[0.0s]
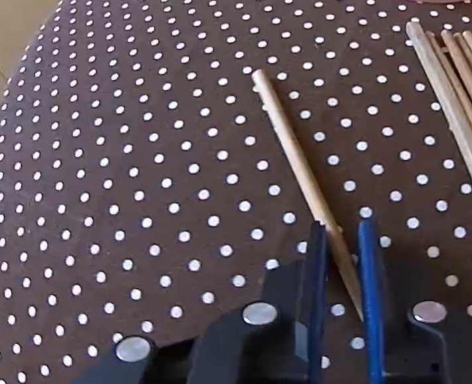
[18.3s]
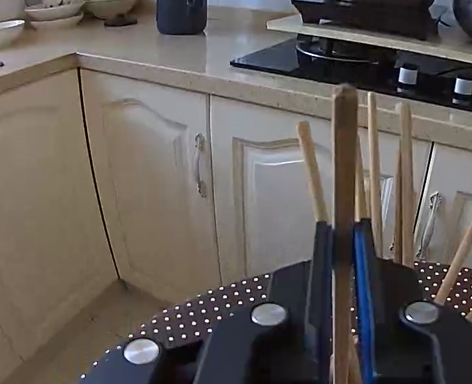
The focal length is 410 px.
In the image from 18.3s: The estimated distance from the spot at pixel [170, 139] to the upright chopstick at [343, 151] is 77.8 cm.
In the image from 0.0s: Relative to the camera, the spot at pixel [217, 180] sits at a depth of 15.4 cm.
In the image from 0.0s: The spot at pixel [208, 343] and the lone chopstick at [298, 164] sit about 8.8 cm from each other.
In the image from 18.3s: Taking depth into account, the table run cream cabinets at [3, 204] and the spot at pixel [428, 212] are 89.3 cm apart.
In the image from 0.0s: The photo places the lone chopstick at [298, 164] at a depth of 14.7 cm.
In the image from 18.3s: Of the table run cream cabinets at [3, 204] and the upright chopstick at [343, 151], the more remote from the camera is the table run cream cabinets.
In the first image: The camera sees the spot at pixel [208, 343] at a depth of 7.4 cm.
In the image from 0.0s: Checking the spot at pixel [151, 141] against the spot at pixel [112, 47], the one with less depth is the spot at pixel [151, 141].
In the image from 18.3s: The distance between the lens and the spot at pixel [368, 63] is 77.0 cm.
